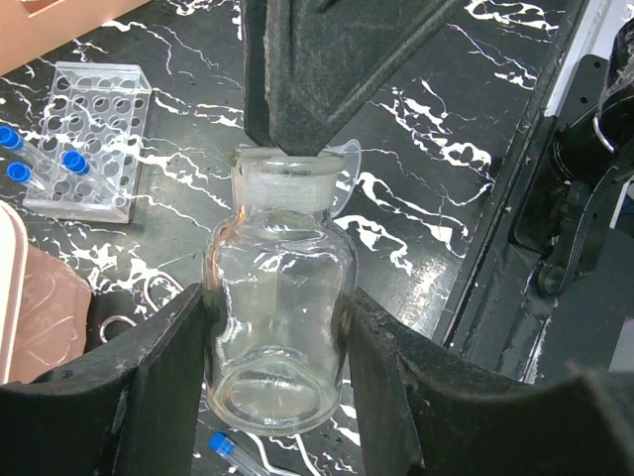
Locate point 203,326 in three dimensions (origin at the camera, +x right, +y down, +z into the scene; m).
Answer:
(-0.029, 0.023, 0.109)

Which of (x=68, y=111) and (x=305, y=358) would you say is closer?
(x=305, y=358)

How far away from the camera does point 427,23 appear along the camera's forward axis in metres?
0.103

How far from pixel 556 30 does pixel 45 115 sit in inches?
19.33

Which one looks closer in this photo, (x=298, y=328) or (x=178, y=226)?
(x=298, y=328)

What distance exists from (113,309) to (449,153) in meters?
0.318

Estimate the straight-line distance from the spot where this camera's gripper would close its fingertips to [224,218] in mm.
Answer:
227

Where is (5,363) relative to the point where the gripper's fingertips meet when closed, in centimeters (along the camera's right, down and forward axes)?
(-14.0, 4.2, 4.8)

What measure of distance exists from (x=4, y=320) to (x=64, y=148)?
0.735ft

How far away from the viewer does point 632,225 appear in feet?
1.254

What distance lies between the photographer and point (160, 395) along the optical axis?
0.073 meters

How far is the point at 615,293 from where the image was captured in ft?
1.201

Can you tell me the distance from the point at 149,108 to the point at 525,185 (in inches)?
13.55

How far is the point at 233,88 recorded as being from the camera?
39.4 cm

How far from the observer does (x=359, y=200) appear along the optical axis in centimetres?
37.4

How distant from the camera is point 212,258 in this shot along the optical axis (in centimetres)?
11.2

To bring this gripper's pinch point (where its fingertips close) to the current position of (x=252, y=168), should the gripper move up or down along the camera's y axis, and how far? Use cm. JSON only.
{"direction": "up", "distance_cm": 3.8}

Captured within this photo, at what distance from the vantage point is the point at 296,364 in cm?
11.3

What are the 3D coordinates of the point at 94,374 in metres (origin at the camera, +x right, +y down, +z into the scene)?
(-0.039, 0.024, 0.071)

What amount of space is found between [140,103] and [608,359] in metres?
0.452

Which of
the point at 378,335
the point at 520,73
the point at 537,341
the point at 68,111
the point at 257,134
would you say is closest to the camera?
the point at 378,335

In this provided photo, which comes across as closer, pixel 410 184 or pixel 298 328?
pixel 298 328

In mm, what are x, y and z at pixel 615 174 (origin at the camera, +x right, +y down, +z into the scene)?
(227, -49, 343)

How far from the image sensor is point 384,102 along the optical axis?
0.398 m

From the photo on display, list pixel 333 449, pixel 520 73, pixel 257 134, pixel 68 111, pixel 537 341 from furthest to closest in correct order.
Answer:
pixel 520 73 → pixel 68 111 → pixel 537 341 → pixel 333 449 → pixel 257 134

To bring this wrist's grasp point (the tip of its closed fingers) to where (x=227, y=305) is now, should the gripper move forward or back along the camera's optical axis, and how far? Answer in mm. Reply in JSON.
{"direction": "back", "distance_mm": 38}

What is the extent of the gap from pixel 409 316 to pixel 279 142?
27.4 cm
